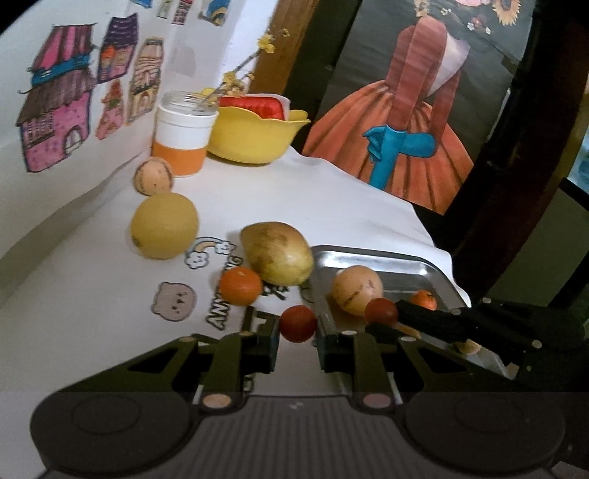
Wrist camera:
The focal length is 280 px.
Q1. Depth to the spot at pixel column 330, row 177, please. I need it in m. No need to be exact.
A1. 0.53 m

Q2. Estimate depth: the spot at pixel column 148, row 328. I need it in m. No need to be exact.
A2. 0.16 m

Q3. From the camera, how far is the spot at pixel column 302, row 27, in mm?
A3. 414 mm

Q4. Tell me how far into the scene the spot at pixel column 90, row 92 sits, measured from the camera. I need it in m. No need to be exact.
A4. 0.14 m

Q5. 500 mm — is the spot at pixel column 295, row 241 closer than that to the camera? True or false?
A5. true

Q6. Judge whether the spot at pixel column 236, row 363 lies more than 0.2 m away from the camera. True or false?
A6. false

